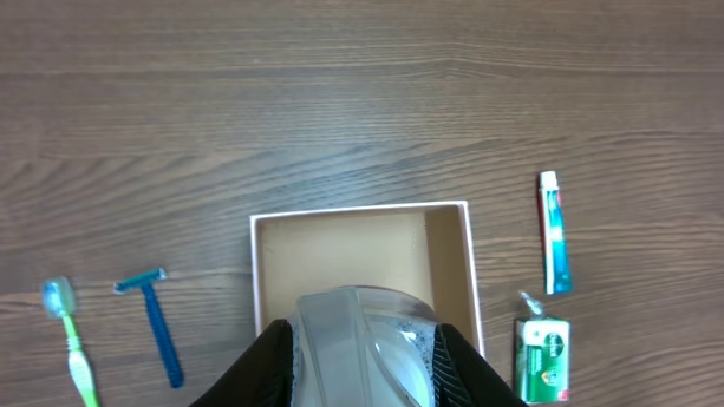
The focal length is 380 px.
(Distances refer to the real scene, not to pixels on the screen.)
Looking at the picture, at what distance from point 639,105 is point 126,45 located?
0.638 m

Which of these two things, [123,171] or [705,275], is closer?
[123,171]

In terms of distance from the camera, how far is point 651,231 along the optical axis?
49.8 centimetres

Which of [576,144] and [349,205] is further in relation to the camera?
[576,144]

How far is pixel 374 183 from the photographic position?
0.434m

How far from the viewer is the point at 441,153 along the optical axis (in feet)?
1.484

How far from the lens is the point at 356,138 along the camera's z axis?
435 mm

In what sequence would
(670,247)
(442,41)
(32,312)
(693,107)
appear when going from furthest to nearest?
(693,107) → (670,247) → (442,41) → (32,312)

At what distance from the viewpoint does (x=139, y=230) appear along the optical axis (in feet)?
1.253

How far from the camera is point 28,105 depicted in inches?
14.80

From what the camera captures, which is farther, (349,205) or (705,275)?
(705,275)

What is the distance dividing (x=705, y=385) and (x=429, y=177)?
0.459 metres

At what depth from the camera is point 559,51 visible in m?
0.501

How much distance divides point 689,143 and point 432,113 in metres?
0.384

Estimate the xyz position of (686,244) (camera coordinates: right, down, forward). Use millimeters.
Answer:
(441, 56, 506)

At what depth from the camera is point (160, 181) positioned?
0.391 m

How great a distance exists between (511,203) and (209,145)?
352mm

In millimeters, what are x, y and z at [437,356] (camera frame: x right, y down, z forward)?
(17, 35, 86)

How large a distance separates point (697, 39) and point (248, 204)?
674mm

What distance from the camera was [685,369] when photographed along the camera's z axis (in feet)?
1.589

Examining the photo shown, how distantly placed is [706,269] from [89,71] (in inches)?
31.03

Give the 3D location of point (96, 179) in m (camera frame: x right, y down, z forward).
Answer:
(-0.262, -0.023, 0.380)

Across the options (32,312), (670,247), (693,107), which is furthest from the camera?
(693,107)
